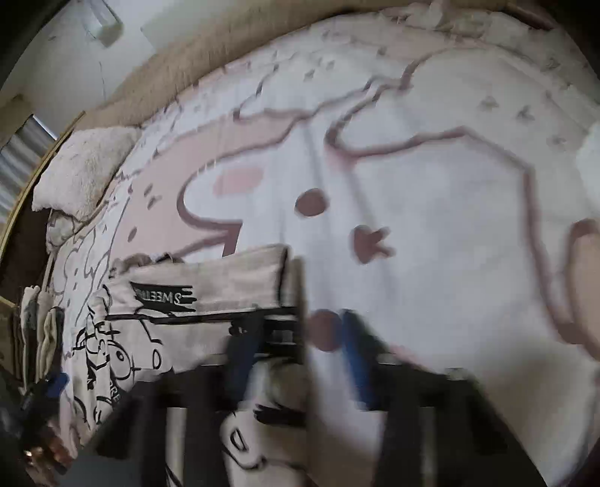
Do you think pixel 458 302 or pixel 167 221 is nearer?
pixel 458 302

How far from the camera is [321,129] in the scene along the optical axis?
215mm

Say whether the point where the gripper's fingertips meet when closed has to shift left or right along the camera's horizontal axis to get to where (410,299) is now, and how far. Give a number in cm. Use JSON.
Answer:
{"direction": "right", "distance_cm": 5.9}

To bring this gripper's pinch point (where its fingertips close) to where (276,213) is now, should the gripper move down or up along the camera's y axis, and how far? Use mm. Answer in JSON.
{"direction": "up", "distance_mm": 72}

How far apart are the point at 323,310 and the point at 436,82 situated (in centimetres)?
30.7

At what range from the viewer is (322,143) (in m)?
0.204

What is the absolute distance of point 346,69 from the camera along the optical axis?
10.71 inches

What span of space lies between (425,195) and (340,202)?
0.063 metres

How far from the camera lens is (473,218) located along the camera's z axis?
12.1cm

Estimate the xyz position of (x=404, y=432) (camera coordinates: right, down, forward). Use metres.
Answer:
(0.028, 0.049, 0.046)

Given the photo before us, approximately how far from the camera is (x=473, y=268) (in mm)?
110

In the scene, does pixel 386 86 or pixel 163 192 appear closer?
pixel 386 86

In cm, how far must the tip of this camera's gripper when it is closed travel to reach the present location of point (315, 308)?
1.2

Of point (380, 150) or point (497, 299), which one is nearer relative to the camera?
point (497, 299)

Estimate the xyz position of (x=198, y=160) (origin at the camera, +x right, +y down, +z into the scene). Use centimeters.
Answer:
(-15.2, -14.1, 29.1)

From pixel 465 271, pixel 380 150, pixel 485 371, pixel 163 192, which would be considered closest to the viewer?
pixel 485 371

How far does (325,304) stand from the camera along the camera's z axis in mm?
136

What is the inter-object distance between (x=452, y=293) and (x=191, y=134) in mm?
461

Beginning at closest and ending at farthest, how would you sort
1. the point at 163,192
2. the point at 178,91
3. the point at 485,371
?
the point at 485,371 → the point at 163,192 → the point at 178,91

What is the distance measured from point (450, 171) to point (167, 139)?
0.544 m

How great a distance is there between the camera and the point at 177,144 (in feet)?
1.200

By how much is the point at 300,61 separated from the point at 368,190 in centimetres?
41.4

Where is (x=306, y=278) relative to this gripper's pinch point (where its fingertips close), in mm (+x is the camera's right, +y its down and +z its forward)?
(1, -23, 19)

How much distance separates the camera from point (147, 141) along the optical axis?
0.511 m

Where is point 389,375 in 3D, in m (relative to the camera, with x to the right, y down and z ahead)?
(0.031, 0.042, 0.070)

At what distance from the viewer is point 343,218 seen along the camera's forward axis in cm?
15.8

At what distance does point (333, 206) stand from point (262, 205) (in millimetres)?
66
